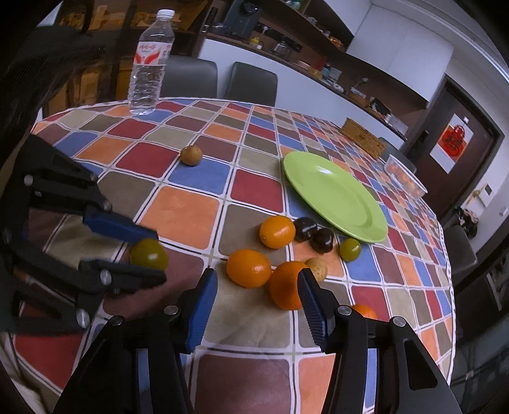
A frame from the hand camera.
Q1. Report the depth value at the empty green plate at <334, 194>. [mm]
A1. 322 mm

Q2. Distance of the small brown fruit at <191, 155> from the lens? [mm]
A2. 222 mm

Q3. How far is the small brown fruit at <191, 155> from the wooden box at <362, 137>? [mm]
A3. 937 mm

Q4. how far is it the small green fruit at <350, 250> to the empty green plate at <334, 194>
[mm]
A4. 137 mm

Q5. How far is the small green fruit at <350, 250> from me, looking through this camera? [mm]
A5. 213 mm

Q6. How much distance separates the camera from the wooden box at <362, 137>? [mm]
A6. 836 mm

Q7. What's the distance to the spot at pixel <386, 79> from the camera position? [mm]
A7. 1349 mm

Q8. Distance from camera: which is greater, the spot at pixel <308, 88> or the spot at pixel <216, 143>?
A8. the spot at pixel <308, 88>

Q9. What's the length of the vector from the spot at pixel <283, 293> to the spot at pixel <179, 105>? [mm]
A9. 456 mm

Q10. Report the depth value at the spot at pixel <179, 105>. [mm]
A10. 382 mm

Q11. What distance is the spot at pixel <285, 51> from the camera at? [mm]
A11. 1243 mm

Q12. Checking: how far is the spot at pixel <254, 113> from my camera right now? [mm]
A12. 519 mm

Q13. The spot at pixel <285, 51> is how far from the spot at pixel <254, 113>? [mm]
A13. 1386 mm

